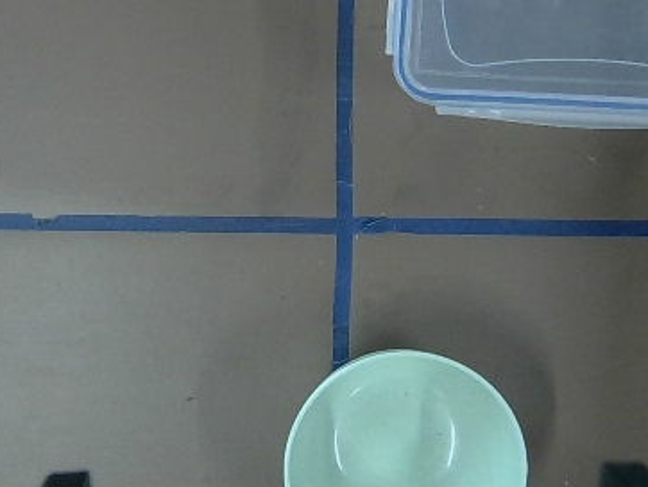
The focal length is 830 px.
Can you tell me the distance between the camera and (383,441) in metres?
0.523

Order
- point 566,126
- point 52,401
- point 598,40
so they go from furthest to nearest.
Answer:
point 52,401
point 566,126
point 598,40

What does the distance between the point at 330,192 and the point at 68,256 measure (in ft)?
0.541

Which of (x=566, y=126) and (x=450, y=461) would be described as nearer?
(x=566, y=126)

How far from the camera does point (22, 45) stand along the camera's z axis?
48.6 centimetres

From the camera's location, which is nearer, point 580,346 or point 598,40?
point 598,40

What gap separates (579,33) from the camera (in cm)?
43.2

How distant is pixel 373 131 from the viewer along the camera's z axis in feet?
1.646

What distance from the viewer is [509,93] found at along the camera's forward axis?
0.429 metres

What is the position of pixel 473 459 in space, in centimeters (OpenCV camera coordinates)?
(8.9, 12.8, 51.2)

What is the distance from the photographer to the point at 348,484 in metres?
0.521

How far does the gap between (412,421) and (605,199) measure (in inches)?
7.04

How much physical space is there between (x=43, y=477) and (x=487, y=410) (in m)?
0.275

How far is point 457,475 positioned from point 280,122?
0.239 metres

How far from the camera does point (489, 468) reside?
1.644ft

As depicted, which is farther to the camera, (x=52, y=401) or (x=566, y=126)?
(x=52, y=401)

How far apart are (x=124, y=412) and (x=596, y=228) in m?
0.311

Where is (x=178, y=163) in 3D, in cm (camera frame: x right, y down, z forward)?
(-8.9, -4.8, 50.0)

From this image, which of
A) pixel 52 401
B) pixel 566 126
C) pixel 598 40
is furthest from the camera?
pixel 52 401

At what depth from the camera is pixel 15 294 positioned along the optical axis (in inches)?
19.94

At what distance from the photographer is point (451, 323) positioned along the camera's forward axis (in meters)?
0.520

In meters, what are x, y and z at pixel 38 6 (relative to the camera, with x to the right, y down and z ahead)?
(-0.171, -0.142, 0.484)

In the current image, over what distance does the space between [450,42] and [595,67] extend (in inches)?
3.06
